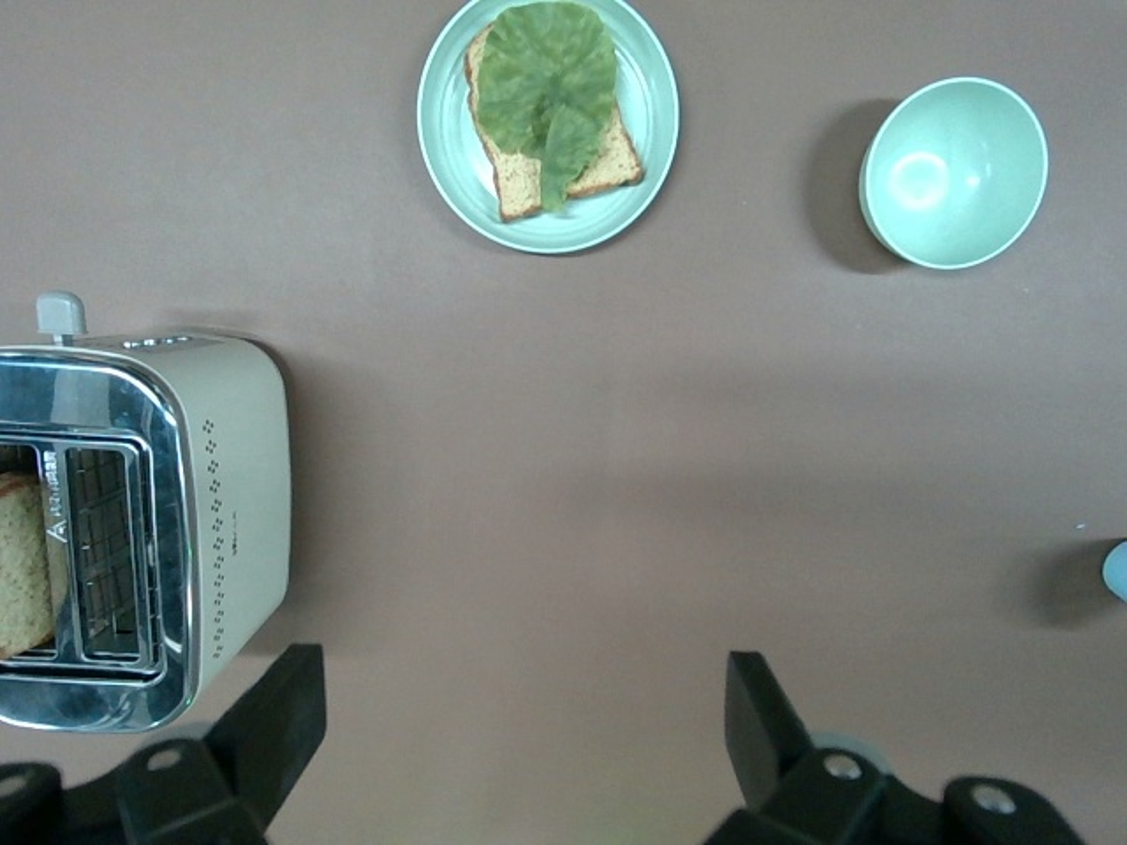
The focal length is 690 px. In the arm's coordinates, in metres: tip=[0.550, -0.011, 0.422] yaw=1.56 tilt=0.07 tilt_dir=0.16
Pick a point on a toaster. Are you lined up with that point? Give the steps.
Toaster: at (143, 527)
Going straight down, the gripper lands at: (551, 425)
Error right in the picture ≈ -0.248 m
Error up in the picture ≈ -0.031 m
Picture right, in the arm's axes = (cos(yaw), sin(yaw)) = (cos(1.56), sin(1.56)) = (0.011, 1.000)
Picture up, in the arm's axes = (-sin(yaw), cos(yaw)) = (-1.000, 0.011)
Move = error right × picture right + error up × picture up = -0.248 × (0.011, 1.000) + (-0.031) × (-1.000, 0.011) = (0.028, -0.248) m
New position = tip + move = (0.550, -0.011) + (0.028, -0.248) = (0.578, -0.259) m
Distance to move = √(0.028² + (-0.248)²) = 0.250 m
Lined up (within 0.02 m)? 0.250 ≥ 0.02, so no
